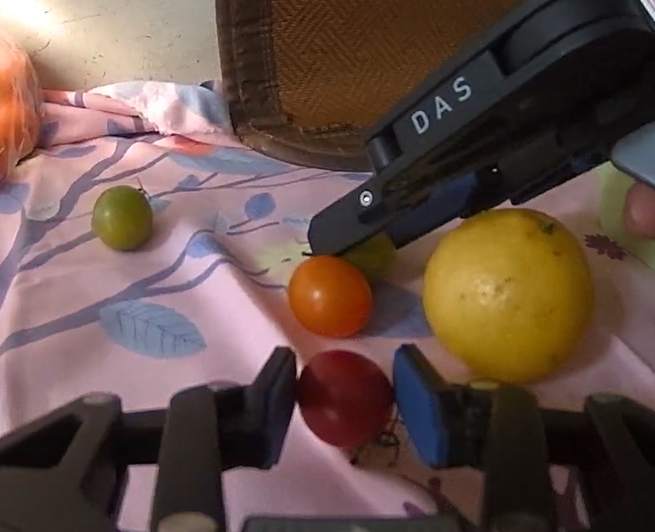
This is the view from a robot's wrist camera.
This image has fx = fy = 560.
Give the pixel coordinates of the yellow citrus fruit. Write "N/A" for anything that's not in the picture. [508, 296]
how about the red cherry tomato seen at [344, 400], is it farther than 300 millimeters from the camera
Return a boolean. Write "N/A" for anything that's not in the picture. false
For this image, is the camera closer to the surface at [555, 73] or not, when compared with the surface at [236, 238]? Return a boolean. true
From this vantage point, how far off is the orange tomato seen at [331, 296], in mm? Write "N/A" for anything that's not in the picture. 200 millimeters
